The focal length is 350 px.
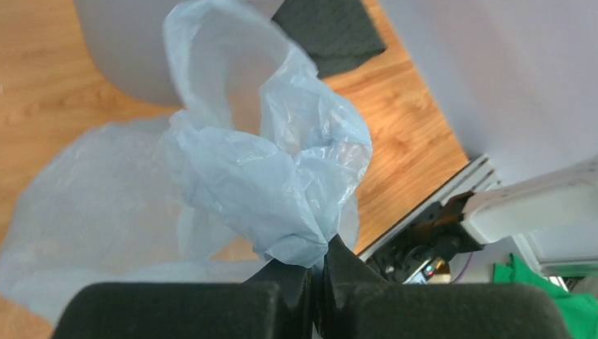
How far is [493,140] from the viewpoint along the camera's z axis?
28.90 inches

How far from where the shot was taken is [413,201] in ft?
2.124

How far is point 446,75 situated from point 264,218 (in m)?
0.770

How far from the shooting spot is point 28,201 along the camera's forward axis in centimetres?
39.6

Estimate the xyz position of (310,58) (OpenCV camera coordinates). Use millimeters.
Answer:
(20, -192, 611)

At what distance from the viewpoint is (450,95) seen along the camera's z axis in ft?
2.517

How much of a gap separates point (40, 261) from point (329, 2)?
587mm

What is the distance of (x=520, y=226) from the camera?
41.9cm

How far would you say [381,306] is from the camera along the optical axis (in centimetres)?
3.3

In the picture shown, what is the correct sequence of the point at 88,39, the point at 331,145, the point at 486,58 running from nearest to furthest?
the point at 331,145
the point at 88,39
the point at 486,58

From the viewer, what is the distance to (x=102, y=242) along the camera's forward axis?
37.3cm

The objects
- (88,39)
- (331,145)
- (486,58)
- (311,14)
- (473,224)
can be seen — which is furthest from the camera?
(486,58)

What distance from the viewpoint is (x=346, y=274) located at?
0.276 feet

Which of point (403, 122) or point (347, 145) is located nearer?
point (347, 145)

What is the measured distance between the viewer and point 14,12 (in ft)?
1.473

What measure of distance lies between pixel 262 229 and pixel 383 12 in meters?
0.798

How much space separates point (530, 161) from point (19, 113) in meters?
0.846

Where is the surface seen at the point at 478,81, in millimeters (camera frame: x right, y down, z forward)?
(372, -183, 706)

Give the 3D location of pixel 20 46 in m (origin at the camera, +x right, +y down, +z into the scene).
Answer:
(-0.333, -0.147, 0.441)

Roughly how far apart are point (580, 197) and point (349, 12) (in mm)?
503

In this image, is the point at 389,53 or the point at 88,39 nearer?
the point at 88,39

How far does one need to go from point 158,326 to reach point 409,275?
24.10 inches
